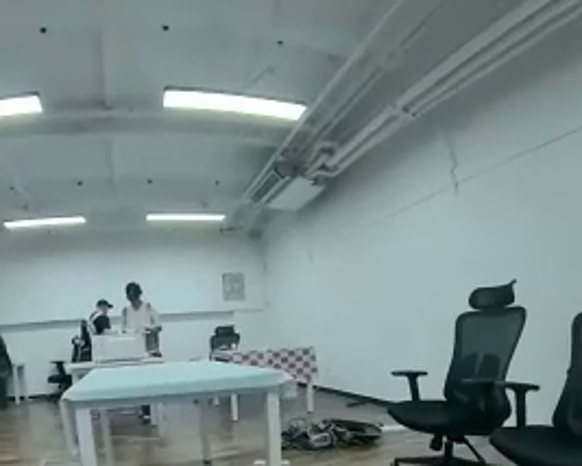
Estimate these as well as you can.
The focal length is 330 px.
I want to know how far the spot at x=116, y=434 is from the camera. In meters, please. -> ~2.49 m.
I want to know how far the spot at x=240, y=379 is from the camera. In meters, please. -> ~1.13 m.
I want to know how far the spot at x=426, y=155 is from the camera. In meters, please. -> ~3.67 m.
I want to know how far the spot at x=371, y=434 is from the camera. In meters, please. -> ~2.33 m.
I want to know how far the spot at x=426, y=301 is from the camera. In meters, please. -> ~3.43 m.
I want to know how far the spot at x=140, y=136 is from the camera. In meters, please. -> ~4.11 m.
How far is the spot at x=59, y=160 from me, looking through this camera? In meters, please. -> ~4.00 m.
